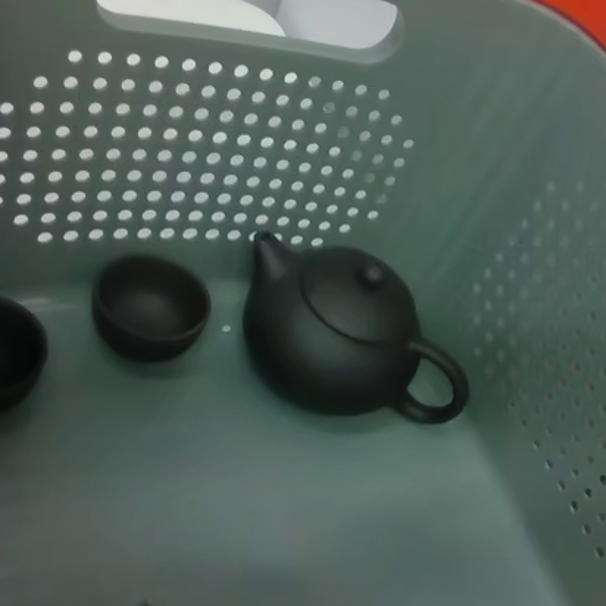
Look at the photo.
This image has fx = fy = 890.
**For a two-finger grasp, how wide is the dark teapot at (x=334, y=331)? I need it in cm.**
Approx. 8.2 cm.

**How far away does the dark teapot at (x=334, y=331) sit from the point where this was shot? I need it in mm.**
Approx. 370 mm.

